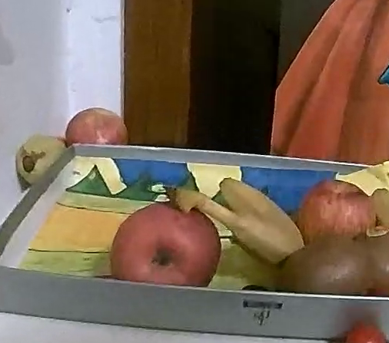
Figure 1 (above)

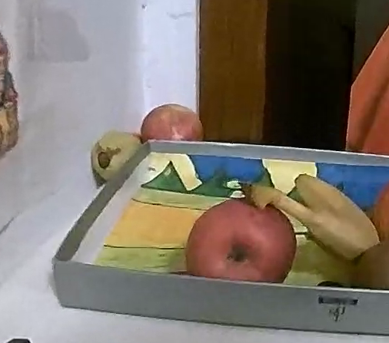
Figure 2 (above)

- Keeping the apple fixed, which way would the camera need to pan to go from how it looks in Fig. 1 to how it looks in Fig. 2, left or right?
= left
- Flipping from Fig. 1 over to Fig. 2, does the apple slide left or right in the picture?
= right
